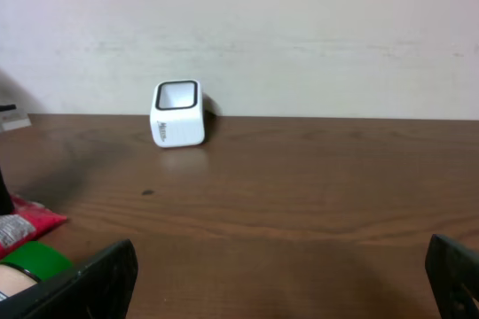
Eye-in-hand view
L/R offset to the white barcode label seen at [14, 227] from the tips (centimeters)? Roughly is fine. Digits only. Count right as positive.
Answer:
-28
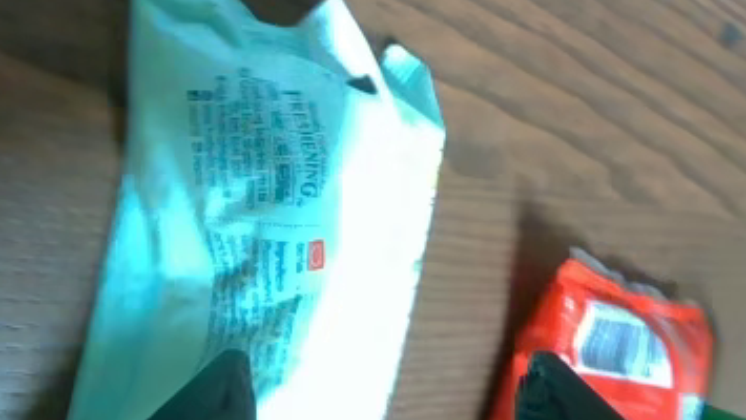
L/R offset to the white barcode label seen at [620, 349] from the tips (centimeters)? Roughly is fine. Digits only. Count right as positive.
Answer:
7
